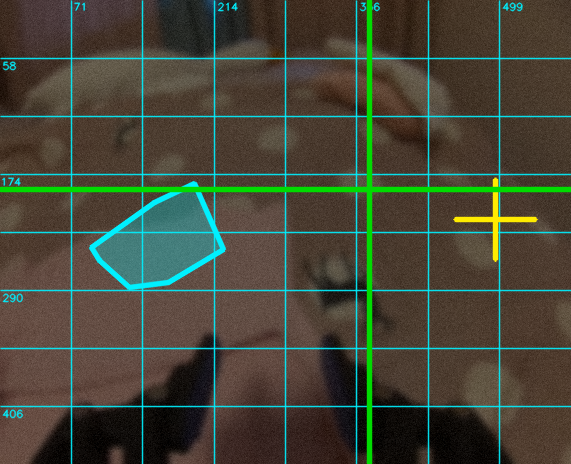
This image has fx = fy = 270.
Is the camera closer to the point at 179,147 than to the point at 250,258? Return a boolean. false
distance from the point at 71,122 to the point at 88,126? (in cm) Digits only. 5.5
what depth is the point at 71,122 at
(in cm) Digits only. 47.0
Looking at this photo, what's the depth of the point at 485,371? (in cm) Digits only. 17.9
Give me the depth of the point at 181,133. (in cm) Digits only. 48.3
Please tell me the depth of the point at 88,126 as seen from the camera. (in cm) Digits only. 48.6
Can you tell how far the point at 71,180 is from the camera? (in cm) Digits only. 45.1
